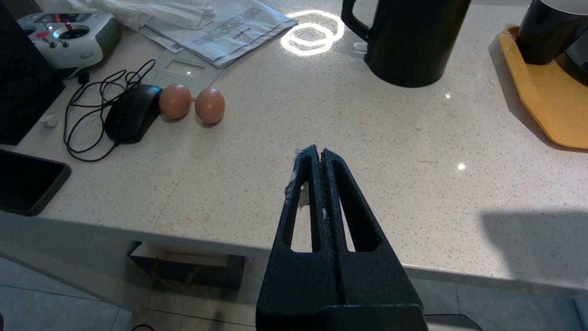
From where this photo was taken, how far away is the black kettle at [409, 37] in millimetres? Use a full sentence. The black kettle at [409, 37] lies at roughly 464 mm from the camera.
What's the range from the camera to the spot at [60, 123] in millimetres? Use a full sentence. The camera is separated from the spot at [60, 123] by 486 mm.
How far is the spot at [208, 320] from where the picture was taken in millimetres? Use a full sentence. As far as I can tell, the spot at [208, 320] is 1158 mm from the camera.
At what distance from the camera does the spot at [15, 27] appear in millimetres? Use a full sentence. The z-distance from the camera to the spot at [15, 27] is 435 mm.
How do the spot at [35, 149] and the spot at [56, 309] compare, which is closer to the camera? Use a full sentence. Weighing the spot at [35, 149] against the spot at [56, 309] for camera distance, the nearer is the spot at [35, 149].
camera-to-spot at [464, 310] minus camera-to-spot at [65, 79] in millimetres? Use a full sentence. Subtracting the depth of the spot at [65, 79] from that of the spot at [464, 310] gives 544 mm.
